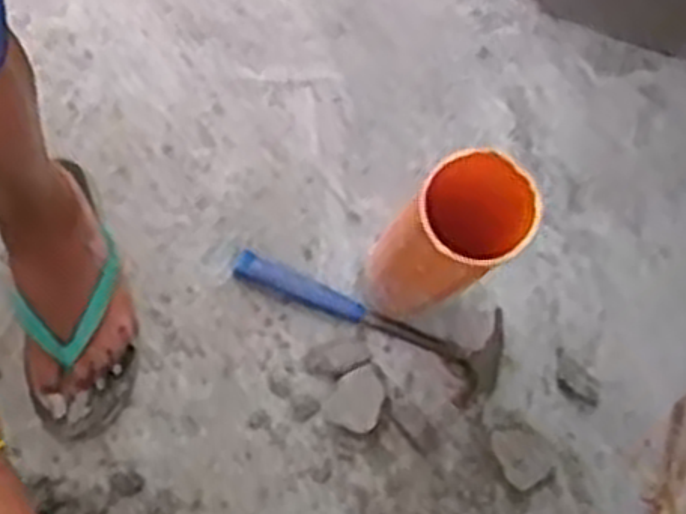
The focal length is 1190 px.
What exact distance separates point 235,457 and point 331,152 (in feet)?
1.04

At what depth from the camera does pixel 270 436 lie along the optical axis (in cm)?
113.1

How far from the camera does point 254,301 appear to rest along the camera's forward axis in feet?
3.80

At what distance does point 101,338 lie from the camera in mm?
1115

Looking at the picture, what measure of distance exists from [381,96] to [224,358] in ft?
1.03

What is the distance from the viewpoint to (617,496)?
1146mm

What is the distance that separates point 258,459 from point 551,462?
0.27 metres

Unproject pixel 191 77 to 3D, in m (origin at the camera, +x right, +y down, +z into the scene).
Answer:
(-0.154, -0.183, 1.204)

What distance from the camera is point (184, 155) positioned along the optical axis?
1.18 m

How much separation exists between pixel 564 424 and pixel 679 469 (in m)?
0.11

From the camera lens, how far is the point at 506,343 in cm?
116.8

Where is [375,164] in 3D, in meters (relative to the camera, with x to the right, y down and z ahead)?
(0.032, -0.093, 1.209)

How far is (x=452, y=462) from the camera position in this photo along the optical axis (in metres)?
1.13

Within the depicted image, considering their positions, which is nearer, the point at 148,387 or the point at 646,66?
the point at 148,387

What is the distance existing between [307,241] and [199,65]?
0.21 m

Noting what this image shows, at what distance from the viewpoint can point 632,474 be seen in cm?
114.3

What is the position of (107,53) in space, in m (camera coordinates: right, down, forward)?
(-0.242, -0.210, 1.213)

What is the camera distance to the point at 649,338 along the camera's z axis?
118.2 centimetres

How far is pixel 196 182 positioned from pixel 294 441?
271mm
